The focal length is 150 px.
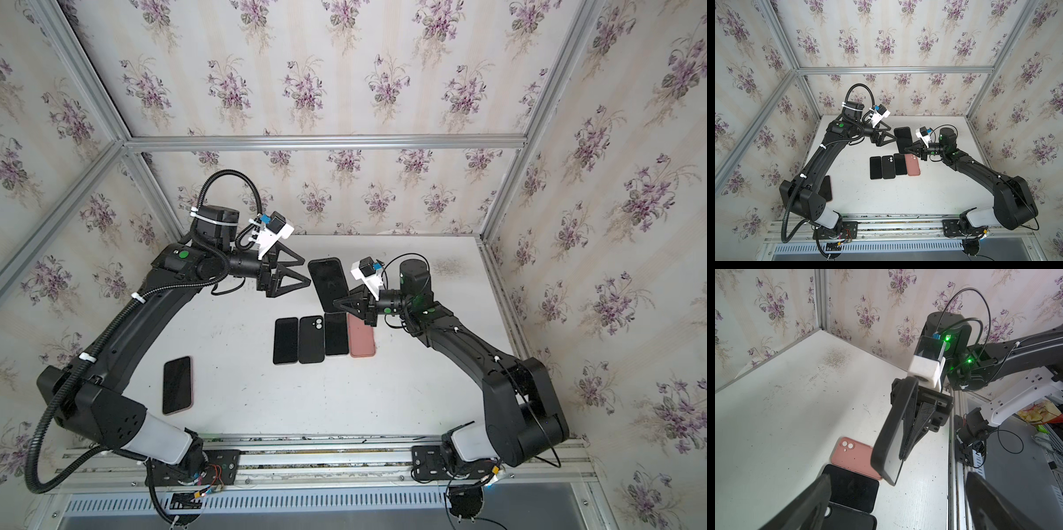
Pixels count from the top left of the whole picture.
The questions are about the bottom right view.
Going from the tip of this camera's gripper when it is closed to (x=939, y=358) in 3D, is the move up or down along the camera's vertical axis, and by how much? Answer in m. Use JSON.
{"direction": "up", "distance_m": 0.091}

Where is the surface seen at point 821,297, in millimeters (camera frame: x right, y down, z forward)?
(-301, -436, 688)

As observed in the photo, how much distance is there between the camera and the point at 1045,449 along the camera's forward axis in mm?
674

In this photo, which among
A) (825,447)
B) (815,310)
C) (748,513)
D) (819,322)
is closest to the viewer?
(748,513)

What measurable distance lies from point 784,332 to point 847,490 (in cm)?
60.1

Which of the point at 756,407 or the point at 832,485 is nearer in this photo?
the point at 832,485

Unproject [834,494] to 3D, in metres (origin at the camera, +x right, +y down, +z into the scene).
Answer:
(-0.125, 0.209, 0.360)

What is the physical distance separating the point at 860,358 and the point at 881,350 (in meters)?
0.165

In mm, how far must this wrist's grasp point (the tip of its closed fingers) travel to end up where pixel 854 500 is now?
332

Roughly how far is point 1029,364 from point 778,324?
2.545ft

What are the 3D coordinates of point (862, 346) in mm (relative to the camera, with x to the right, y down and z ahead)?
(-145, -275, 820)

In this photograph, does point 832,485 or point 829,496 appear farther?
point 832,485

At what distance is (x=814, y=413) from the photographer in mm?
471

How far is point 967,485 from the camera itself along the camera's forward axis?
3.56 inches

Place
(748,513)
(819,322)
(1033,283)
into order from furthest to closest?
(819,322) > (1033,283) > (748,513)

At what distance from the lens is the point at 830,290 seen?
2.223ft

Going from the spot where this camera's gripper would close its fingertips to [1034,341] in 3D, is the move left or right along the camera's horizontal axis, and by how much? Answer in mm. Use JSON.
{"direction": "right", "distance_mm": 269}

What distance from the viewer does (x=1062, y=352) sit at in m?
0.250

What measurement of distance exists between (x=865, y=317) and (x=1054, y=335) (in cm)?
67.8

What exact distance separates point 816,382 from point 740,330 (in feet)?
0.794

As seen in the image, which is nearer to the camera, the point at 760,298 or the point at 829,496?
the point at 829,496

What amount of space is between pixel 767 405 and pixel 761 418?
4.1 cm

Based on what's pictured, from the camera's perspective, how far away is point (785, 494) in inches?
13.56

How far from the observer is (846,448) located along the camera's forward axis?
0.433 meters

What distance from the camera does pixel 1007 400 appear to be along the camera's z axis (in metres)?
0.394

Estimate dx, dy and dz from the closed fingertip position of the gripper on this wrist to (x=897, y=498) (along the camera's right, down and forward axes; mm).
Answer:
(18, 197, 299)

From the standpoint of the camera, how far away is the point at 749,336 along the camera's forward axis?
50.1cm
